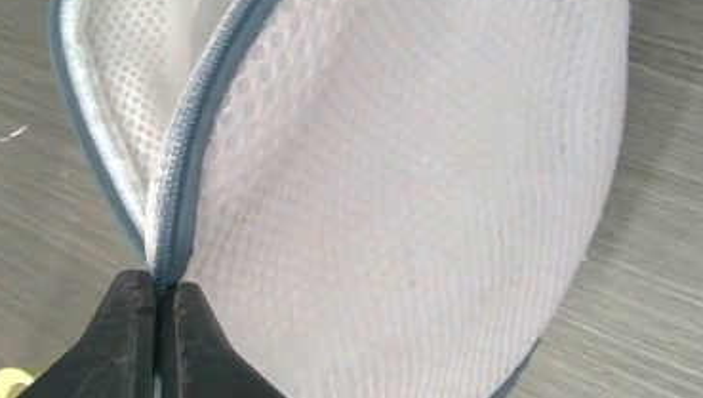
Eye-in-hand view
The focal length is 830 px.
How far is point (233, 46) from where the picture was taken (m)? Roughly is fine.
0.14 m
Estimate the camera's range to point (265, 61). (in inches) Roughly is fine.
6 in
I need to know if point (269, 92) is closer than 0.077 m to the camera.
no
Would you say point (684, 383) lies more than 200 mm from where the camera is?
yes
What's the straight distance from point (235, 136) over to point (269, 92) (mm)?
11 mm
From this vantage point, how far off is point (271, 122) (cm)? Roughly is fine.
15 cm
